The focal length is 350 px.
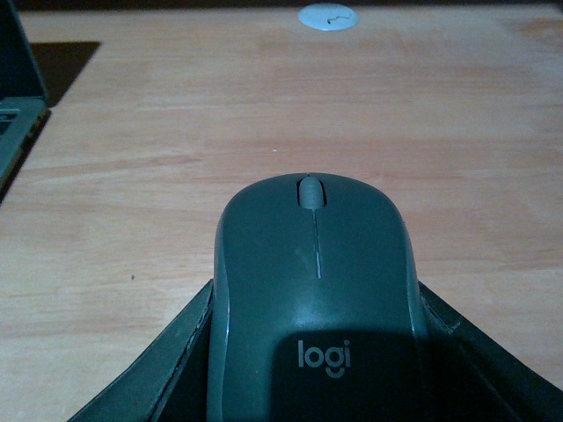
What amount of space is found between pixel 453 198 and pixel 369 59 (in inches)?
7.03

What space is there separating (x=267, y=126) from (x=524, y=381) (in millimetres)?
226

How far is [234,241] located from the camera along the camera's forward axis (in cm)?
9.0

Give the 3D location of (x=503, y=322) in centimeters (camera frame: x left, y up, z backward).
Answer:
(-10.5, -5.1, -16.5)

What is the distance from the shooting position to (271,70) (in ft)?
1.02

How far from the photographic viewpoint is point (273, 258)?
8.4 centimetres

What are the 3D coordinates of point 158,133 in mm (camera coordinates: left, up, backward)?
(89, 60, -253)

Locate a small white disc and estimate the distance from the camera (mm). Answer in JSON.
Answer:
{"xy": [327, 15], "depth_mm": 387}

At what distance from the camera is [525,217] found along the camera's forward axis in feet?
0.68

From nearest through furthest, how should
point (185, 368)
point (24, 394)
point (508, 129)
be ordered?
point (185, 368) → point (24, 394) → point (508, 129)

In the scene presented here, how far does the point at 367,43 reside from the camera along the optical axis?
0.35m

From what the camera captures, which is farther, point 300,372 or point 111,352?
point 111,352

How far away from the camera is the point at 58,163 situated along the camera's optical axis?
0.23 meters

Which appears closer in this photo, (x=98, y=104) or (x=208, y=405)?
(x=208, y=405)

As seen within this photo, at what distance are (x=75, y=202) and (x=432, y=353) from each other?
20.9 centimetres

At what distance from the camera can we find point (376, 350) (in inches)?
2.85

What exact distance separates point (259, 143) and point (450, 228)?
0.443ft

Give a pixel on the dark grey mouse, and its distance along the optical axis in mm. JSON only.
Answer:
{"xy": [316, 300], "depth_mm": 77}

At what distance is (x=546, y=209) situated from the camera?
0.21 metres
